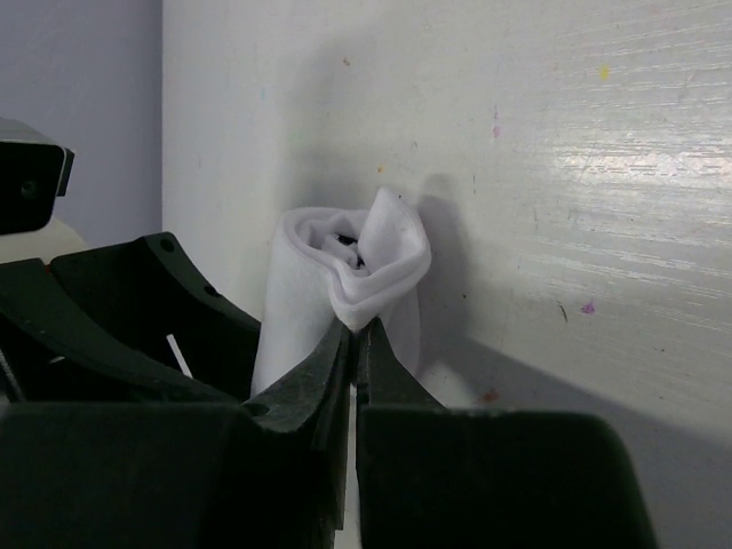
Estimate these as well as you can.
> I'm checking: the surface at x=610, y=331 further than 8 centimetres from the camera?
yes
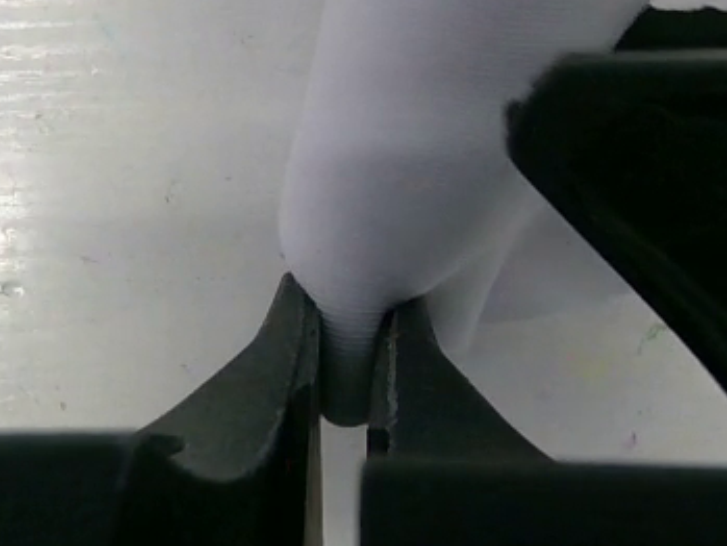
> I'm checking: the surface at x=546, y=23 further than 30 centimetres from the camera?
no
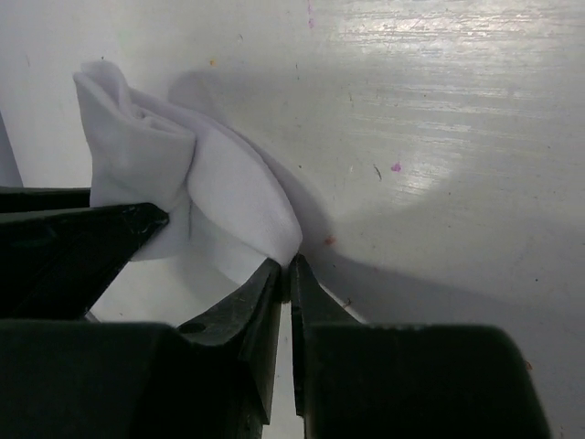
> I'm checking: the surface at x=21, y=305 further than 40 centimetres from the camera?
no
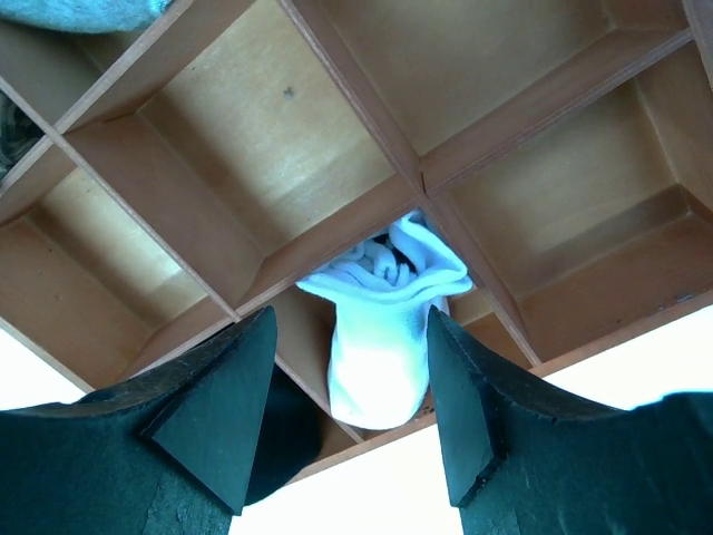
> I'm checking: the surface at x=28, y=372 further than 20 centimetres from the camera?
yes
